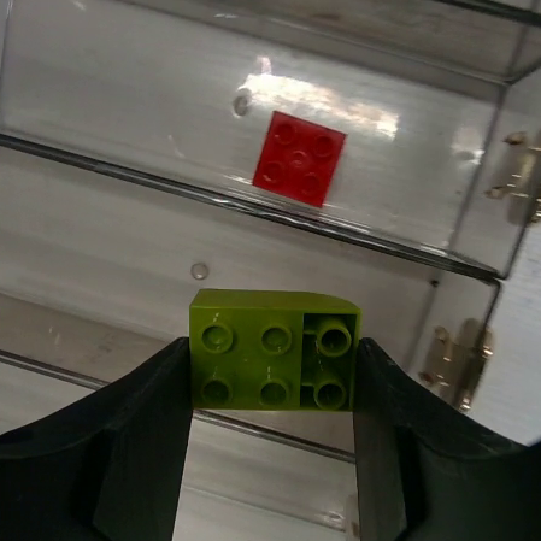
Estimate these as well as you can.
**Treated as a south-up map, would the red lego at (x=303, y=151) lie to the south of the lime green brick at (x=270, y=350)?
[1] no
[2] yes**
2

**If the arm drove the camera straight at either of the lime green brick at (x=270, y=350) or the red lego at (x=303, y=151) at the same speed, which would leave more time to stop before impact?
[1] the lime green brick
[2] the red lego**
2

